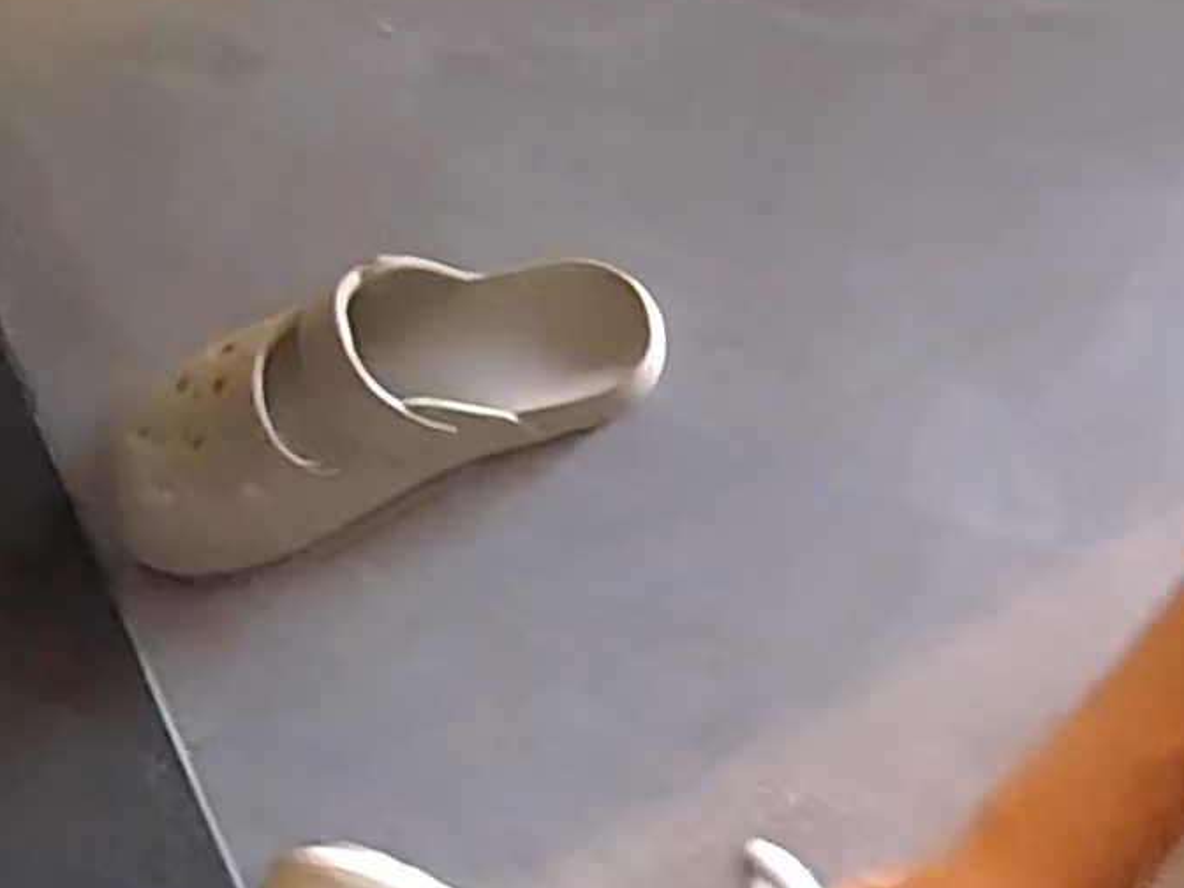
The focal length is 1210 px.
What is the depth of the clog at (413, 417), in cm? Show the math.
Edges: (117, 519), (651, 295)
Actual size ≈ 25.8 cm
Size in pixels = √((651 − 117)² + (519 − 295)²) = 579 px
Distance = focal length × actual size ÷ size in pixels = 1210 × 25.8 ÷ 579 = 53.9 cm
